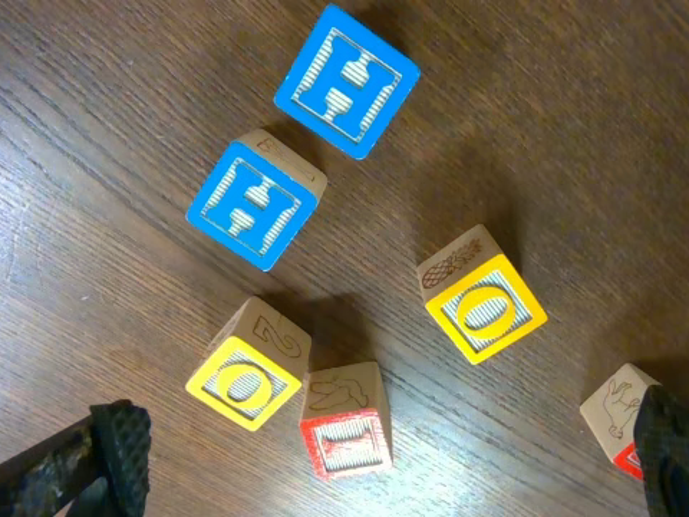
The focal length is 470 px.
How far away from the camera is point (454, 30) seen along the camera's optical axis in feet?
0.48

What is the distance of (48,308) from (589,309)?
8.50 inches

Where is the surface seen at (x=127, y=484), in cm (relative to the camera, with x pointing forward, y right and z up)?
(8.5, -3.8, -4.0)

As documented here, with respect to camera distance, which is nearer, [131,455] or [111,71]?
[131,455]

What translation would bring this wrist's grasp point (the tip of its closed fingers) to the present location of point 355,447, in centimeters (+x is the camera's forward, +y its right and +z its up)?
(7.8, -0.2, -3.6)

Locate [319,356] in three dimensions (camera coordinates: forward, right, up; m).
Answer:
(0.194, -0.010, -0.041)

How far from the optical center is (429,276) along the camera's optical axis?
16.2 cm

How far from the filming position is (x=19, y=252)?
18.5cm

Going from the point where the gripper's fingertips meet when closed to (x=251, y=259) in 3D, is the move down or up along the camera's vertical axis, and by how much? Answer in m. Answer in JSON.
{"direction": "up", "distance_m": 0.034}

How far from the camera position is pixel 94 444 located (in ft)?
0.26

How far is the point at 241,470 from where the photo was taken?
0.22 meters

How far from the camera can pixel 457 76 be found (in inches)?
5.93

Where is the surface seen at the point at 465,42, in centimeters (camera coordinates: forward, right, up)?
(14.7, 3.9, 6.9)

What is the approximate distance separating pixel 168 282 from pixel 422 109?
4.54 inches

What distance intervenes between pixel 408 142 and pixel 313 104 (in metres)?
0.04

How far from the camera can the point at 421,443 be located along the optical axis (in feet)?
0.68

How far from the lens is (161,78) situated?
0.16 m

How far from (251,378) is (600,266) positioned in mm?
136

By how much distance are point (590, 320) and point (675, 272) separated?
0.04m

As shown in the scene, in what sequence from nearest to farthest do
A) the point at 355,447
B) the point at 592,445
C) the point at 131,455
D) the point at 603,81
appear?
the point at 131,455
the point at 603,81
the point at 355,447
the point at 592,445

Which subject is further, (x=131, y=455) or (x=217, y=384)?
(x=217, y=384)

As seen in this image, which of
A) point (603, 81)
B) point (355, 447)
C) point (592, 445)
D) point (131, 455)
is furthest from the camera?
point (592, 445)

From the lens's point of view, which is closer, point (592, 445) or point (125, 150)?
point (125, 150)

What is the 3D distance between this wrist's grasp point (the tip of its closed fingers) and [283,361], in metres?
0.08

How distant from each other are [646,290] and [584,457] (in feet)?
0.28

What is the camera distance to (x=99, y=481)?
0.08m

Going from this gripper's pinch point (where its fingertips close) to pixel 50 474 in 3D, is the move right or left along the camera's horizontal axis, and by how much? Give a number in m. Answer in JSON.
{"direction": "left", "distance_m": 0.048}
